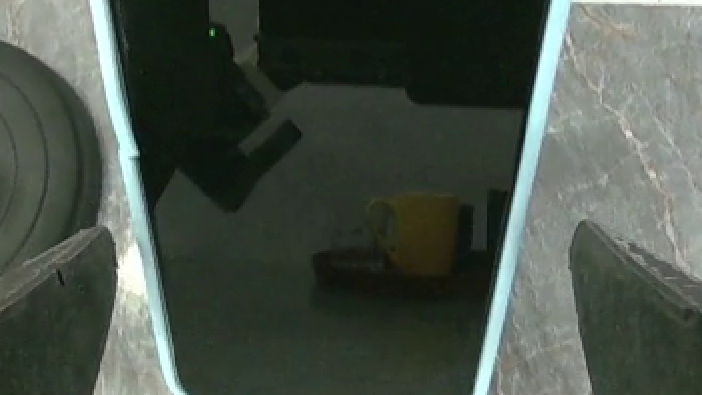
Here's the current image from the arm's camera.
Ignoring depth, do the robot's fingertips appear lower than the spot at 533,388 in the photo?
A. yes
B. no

B. no

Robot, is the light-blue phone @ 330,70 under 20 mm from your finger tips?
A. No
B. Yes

A. No

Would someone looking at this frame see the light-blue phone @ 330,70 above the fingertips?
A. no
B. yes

B. yes

